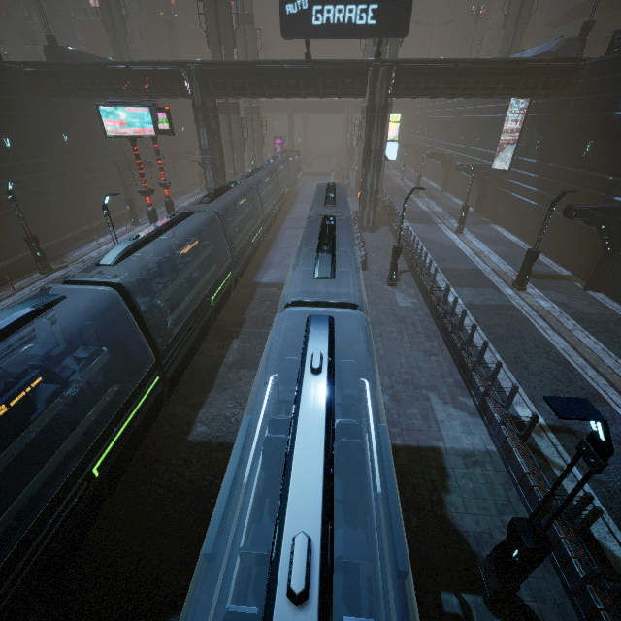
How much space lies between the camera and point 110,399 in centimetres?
829

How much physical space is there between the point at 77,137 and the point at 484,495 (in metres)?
38.7

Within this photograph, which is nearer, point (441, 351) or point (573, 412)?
point (573, 412)

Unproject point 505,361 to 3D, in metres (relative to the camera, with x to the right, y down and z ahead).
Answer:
(8.23, 2.16, 13.14)

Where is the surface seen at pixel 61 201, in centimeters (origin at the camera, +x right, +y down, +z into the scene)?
(-2135, -937, 2664)

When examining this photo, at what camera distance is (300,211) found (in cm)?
3891

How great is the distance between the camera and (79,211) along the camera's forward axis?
94.4ft

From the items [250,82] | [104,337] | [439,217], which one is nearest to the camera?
[104,337]

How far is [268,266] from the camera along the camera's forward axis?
24266mm

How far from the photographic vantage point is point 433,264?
21922mm

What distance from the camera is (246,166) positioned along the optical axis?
219 ft

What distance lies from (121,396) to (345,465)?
7398mm

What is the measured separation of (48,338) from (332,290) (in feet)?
28.5

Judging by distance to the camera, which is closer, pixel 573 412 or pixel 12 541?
pixel 573 412

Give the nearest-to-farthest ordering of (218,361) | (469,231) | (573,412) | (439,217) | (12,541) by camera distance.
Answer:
1. (573,412)
2. (12,541)
3. (218,361)
4. (469,231)
5. (439,217)

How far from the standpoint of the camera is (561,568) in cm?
689

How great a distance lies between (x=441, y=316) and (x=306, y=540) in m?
13.6

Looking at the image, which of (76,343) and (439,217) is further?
(439,217)

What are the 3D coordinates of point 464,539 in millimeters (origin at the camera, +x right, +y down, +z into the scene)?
(3740, 5580, 7551)

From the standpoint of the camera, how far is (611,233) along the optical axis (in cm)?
1658

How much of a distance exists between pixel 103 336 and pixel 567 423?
601 inches

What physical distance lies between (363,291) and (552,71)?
2000cm

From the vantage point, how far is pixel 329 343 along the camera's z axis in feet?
18.5
